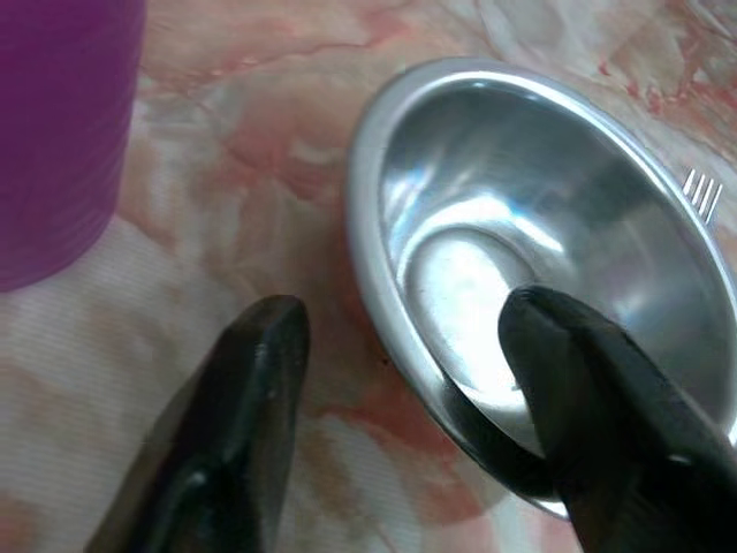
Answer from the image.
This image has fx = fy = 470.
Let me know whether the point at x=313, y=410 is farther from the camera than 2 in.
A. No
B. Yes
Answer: B
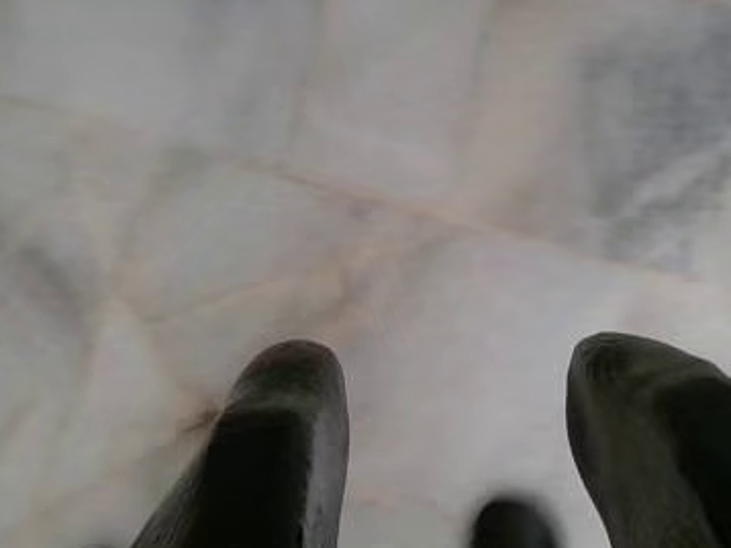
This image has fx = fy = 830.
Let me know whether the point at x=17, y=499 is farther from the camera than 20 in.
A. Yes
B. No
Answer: A
